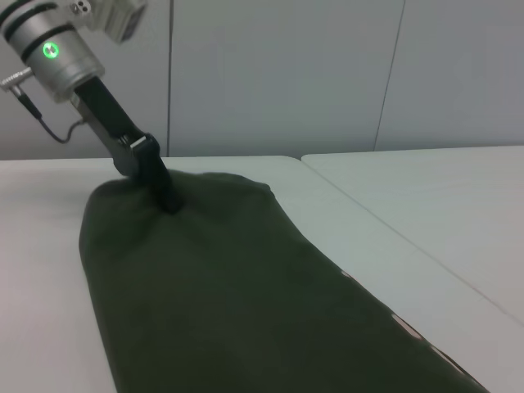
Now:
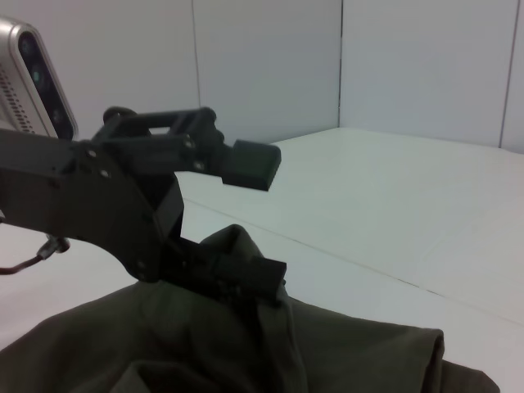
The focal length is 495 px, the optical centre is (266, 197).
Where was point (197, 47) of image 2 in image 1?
[401, 28]
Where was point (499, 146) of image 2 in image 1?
out of view
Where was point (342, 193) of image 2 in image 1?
out of view
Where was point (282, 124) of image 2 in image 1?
[472, 128]
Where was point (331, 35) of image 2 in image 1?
out of view
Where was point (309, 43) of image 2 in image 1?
out of view
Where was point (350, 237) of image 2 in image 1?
out of view
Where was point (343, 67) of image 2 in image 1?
out of view
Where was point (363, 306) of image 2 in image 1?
out of view
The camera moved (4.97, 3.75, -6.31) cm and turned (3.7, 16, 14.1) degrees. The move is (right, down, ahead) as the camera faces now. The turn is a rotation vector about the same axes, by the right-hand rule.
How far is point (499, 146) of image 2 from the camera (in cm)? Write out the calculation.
Match in image 1: out of view, so can't triangulate
Depth ~ 98.8 cm
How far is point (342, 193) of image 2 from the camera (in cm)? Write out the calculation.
Match in image 1: out of view, so can't triangulate
Depth ~ 76.2 cm
